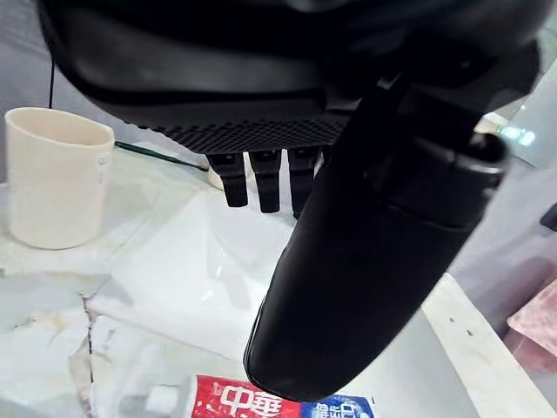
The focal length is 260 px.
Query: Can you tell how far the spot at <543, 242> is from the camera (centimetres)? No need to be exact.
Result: 61 centimetres.
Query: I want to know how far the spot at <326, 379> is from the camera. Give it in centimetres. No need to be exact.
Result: 7 centimetres.
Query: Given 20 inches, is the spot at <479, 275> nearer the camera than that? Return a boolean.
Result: False
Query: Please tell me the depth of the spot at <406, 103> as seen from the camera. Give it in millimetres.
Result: 46 millimetres.
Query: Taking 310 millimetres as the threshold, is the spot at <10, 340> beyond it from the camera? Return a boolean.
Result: False
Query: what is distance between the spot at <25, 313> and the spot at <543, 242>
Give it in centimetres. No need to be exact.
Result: 89 centimetres.
